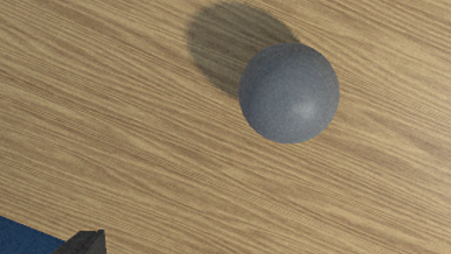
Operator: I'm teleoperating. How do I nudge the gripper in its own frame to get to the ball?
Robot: right 3mm, up 25mm, forward 113mm
